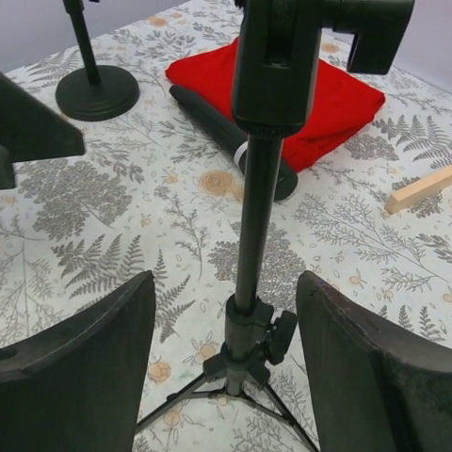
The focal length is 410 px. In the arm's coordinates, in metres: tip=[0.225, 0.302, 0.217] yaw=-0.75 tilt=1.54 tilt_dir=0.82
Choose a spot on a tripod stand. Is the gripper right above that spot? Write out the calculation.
Tripod stand: at (282, 23)
Going straight down, the gripper lands at: (227, 423)
Gap right in the image ~ 0.013 m
Gap up in the image ~ 0.011 m
Image right, in the arm's axes = (cos(yaw), sin(yaw)) = (cos(-0.75), sin(-0.75)) = (0.732, -0.682)
Image up, in the arm's axes = (-sin(yaw), cos(yaw)) = (0.682, 0.732)
Move = gap right * image right + gap up * image up = 0.013 * (0.732, -0.682) + 0.011 * (0.682, 0.732) = (0.017, -0.001) m
New position = tip + move = (0.225, 0.302) + (0.017, -0.001) = (0.242, 0.301) m
Length of the move = sqrt(0.017**2 + (-0.001)**2) = 0.017 m
Lined up (within 0.02 m)? 0.017 < 0.02, so yes
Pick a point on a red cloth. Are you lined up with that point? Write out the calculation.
Red cloth: at (347, 105)
Going straight down, the gripper lands at: (227, 423)
Gap right in the image ~ 0.152 m
Gap up in the image ~ 0.367 m
Image right, in the arm's axes = (cos(yaw), sin(yaw)) = (cos(-0.75), sin(-0.75)) = (0.732, -0.682)
Image up, in the arm's axes = (-sin(yaw), cos(yaw)) = (0.682, 0.732)
Move = gap right * image right + gap up * image up = 0.152 * (0.732, -0.682) + 0.367 * (0.682, 0.732) = (0.362, 0.165) m
New position = tip + move = (0.225, 0.302) + (0.362, 0.165) = (0.587, 0.467) m
Length of the move = sqrt(0.362**2 + 0.165**2) = 0.398 m
Lined up (within 0.02 m)? 0.398 >= 0.02, so no
